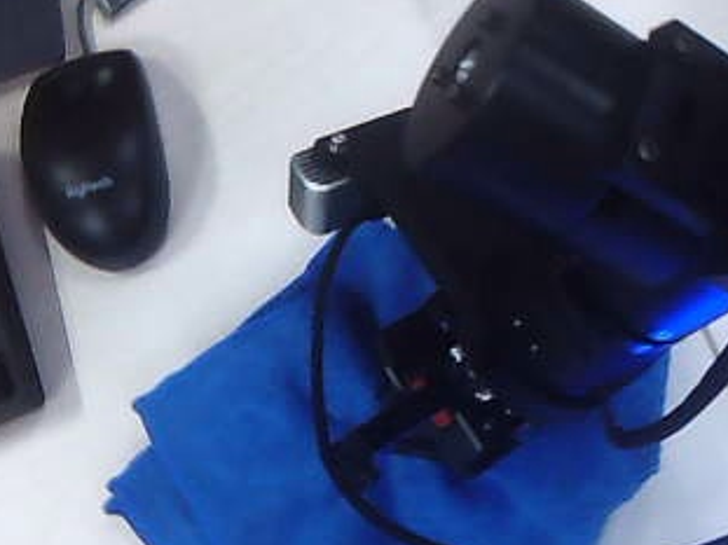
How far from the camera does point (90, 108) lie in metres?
0.494

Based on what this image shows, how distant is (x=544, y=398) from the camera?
347 millimetres

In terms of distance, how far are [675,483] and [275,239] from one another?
8.07 inches

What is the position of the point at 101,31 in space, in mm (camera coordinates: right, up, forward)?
(-130, 121, 542)

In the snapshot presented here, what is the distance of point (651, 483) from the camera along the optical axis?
426 mm

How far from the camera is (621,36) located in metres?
0.262

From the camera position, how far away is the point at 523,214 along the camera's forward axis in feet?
0.895

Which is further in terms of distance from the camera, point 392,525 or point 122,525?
point 122,525

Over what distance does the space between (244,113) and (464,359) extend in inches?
8.40

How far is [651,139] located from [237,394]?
248 mm

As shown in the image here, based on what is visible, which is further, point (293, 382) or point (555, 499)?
point (293, 382)

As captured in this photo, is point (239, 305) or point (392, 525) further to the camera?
point (239, 305)

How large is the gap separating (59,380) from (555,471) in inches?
8.86

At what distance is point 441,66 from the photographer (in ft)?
0.965

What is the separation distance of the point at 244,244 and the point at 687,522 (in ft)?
0.746

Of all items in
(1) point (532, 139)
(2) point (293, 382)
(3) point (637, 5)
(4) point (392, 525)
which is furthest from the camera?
(3) point (637, 5)

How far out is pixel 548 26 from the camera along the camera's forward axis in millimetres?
251

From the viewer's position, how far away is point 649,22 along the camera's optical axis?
487mm

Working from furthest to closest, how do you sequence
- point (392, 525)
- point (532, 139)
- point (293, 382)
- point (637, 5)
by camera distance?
point (637, 5), point (293, 382), point (392, 525), point (532, 139)

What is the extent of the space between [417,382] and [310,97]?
0.207 metres

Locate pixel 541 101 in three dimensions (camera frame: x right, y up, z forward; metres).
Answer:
(0.042, 0.041, 0.250)

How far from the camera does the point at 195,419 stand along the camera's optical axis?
0.447 metres

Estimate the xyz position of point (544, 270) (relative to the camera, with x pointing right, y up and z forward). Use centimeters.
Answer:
(5.5, 0.1, 32.2)
